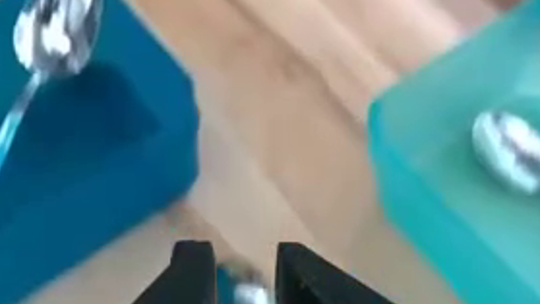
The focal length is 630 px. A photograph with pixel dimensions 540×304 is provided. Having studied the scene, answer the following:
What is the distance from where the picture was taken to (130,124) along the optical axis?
0.340 m

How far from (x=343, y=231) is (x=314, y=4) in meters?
0.145

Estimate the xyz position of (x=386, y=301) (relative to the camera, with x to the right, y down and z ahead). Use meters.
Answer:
(0.015, 0.019, 0.083)

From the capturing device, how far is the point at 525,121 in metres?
0.321

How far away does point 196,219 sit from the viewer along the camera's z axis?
1.013ft

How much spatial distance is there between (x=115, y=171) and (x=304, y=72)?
133 mm

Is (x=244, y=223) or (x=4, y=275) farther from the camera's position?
(x=244, y=223)

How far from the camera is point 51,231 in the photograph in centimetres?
25.9

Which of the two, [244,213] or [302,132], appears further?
[302,132]

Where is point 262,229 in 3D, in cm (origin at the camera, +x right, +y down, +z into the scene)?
(-0.4, 3.7, 30.4)

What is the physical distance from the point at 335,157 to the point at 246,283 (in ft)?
0.262

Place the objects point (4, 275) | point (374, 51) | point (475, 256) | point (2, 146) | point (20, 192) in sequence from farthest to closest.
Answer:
point (374, 51), point (20, 192), point (2, 146), point (4, 275), point (475, 256)

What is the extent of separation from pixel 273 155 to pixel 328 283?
23.7 centimetres

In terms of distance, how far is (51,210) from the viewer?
249 millimetres

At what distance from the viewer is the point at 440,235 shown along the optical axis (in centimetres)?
25.7

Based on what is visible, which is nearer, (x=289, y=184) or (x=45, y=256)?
(x=45, y=256)

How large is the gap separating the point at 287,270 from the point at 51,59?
24.7cm

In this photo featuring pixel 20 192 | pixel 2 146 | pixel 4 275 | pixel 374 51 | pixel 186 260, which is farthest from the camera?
pixel 374 51

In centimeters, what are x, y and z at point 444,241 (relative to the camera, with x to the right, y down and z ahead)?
(6.8, 3.5, 25.7)

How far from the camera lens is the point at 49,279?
0.289 meters

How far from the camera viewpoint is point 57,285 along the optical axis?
11.55 inches

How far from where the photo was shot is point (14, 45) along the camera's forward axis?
309 millimetres

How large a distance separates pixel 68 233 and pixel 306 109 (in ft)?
0.462
